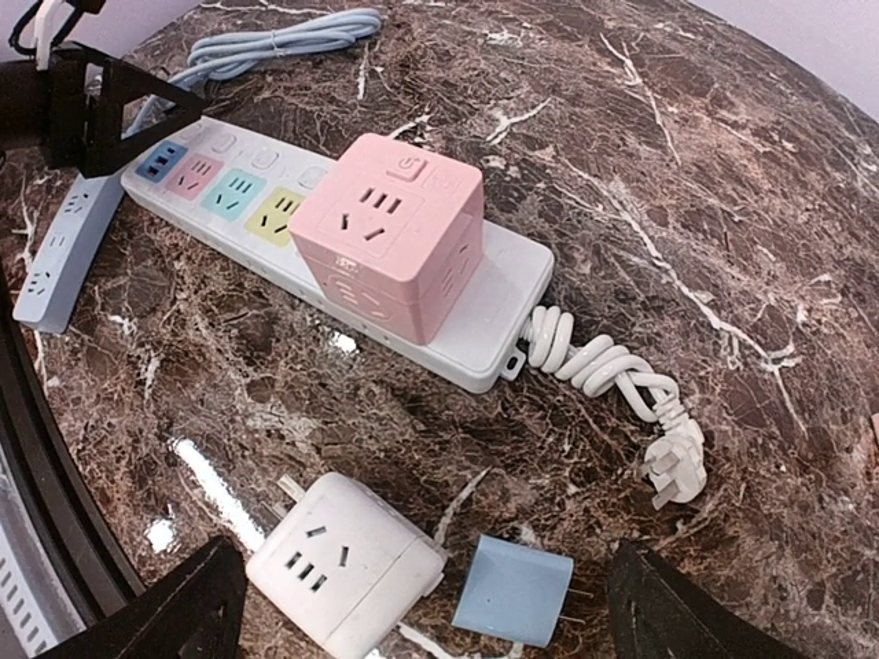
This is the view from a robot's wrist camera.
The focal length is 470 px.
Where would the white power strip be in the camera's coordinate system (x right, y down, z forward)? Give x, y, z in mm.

(33, -16, 219)

